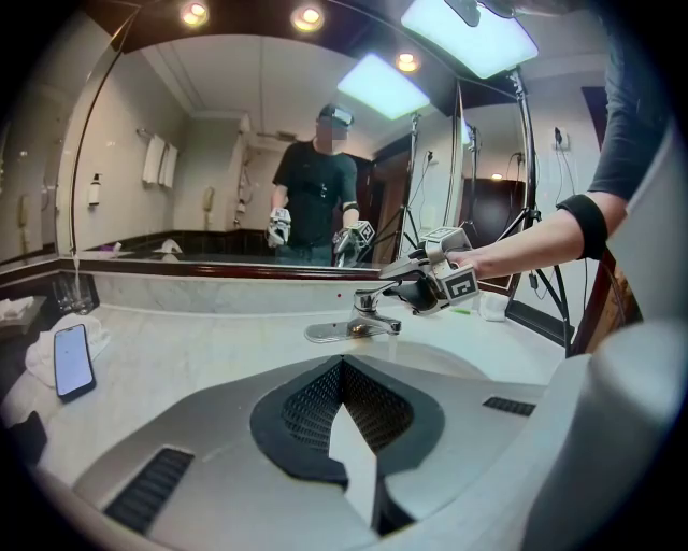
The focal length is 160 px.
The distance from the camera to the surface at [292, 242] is 1009 mm.
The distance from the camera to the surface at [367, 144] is 1537 mm.
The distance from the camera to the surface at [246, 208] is 1745 mm.
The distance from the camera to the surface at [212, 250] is 1367 mm.
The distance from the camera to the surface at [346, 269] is 455 mm.
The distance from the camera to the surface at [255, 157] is 1566 mm.
